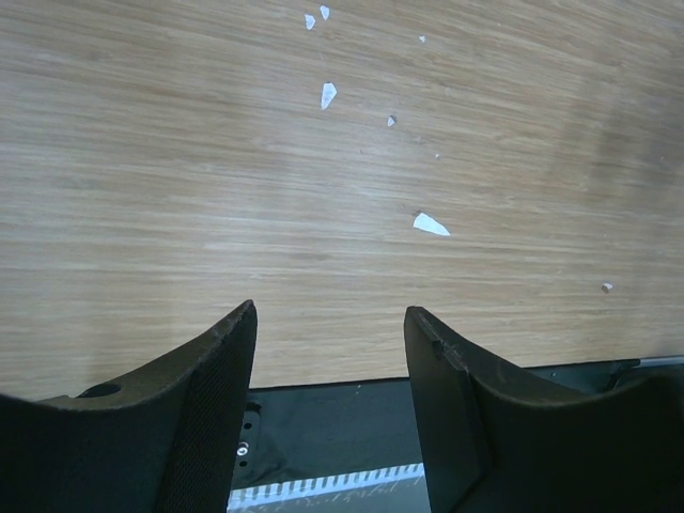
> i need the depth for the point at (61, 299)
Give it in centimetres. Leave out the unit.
25.6
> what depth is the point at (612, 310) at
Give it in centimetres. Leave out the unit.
44.2
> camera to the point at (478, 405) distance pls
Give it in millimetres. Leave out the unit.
75
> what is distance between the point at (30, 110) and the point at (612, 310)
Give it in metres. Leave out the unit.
0.519
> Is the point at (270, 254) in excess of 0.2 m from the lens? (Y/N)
Y
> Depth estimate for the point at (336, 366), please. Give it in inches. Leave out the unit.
13.7
